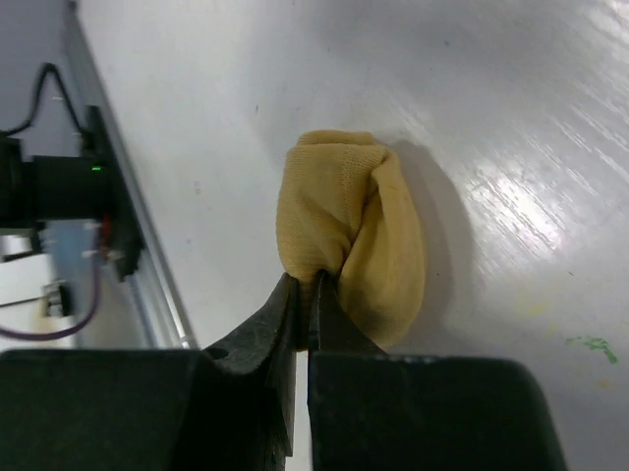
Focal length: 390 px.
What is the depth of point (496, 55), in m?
0.104
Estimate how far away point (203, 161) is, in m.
0.240
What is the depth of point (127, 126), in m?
0.354
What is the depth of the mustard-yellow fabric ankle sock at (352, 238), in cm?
13.4
